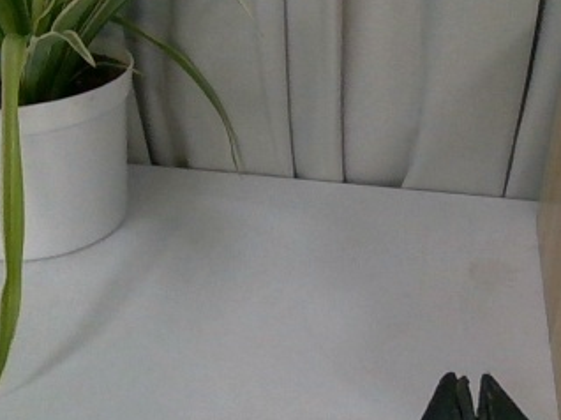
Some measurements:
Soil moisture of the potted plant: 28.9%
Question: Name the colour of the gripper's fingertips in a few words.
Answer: Black or dark grey

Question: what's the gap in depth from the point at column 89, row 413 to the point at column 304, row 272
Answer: 12.9cm.

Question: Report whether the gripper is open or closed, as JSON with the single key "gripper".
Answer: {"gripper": "closed"}

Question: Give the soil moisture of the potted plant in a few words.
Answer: 28.9%

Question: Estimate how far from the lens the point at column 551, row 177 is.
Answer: 58.1cm.

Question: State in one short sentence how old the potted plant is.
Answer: The photo can't show how old the plant is.

